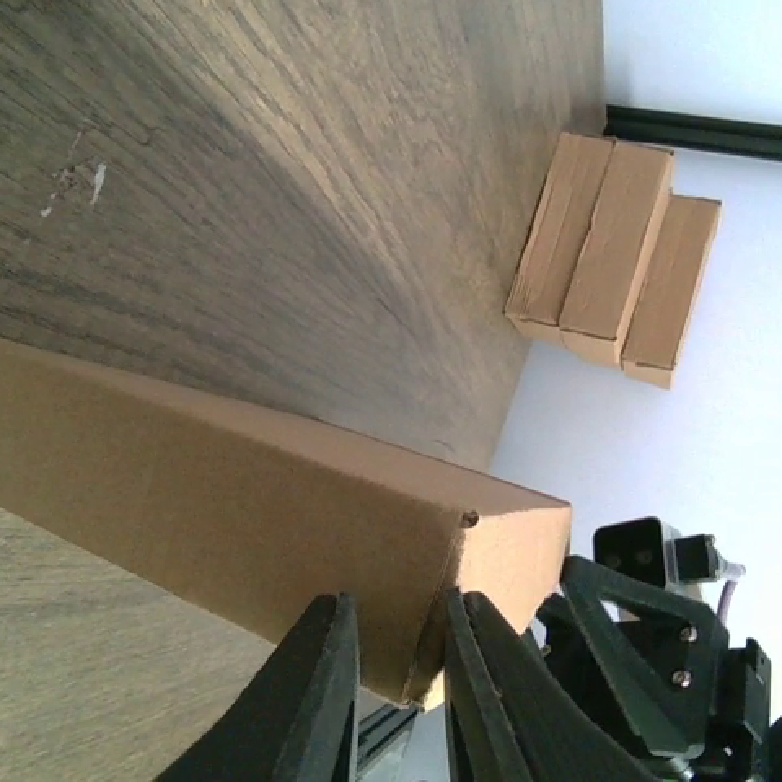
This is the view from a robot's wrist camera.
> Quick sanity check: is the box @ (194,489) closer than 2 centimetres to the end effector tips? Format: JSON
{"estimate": false}
